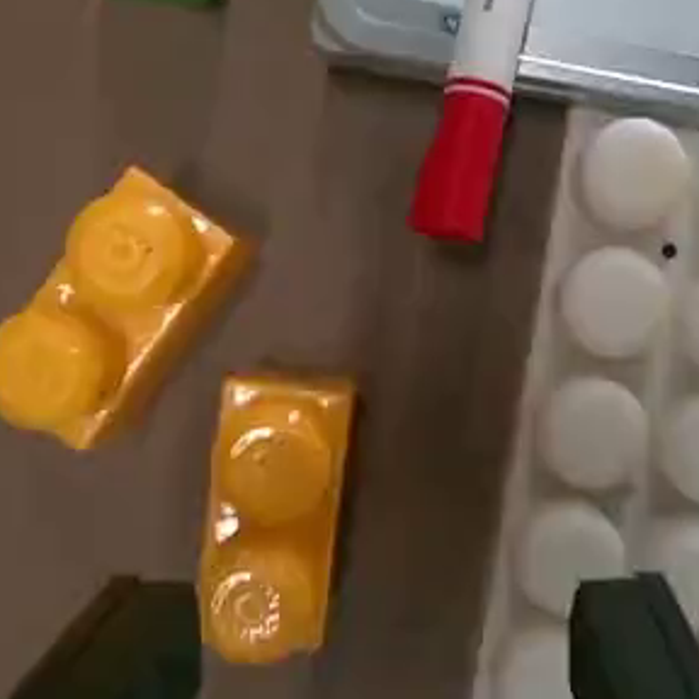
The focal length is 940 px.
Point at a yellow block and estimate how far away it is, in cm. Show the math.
Position in the image: (273, 513)
Edge pixels: (255, 664), (290, 378)
Span in the image = sqrt((290 - 255)**2 + (664 - 378)**2) = 288 px
True span ~ 6.5 cm
Distance from the camera = focal length * true span / span in the image = 940 * 6.5 / 288 = 21.2 cm
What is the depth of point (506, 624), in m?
0.234
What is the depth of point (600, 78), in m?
0.231
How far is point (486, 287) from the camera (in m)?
0.261
